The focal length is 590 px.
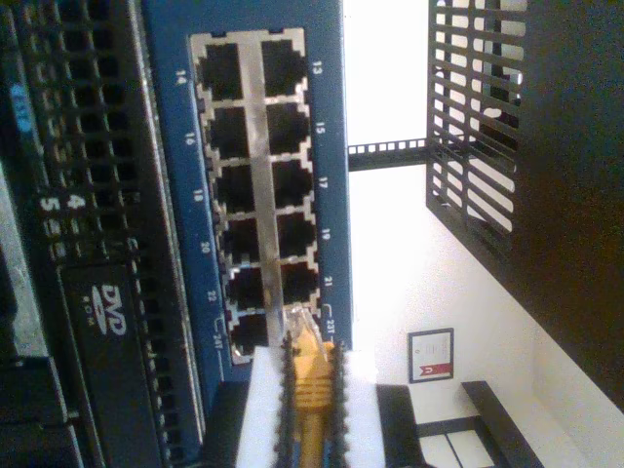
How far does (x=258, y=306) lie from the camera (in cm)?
16.8

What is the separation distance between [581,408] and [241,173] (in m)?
3.511

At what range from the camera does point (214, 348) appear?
169mm

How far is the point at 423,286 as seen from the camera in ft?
10.644

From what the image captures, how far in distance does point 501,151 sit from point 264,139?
0.317 meters

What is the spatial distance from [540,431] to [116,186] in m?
3.899

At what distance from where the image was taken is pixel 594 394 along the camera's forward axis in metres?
3.081

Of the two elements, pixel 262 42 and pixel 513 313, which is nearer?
pixel 262 42

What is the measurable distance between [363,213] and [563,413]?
1.685 m

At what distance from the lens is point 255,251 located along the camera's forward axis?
163 millimetres

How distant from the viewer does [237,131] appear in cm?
15.1

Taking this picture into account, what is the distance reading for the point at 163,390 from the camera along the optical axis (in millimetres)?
161

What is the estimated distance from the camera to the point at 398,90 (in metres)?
1.397

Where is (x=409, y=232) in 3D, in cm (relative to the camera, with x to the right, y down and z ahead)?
(46.6, 0.2, 307.7)

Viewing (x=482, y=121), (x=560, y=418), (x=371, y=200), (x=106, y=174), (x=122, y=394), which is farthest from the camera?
(x=560, y=418)

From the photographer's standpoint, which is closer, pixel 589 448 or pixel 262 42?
pixel 262 42

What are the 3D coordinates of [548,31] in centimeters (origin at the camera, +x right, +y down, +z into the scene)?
(13.3, -11.6, 34.7)
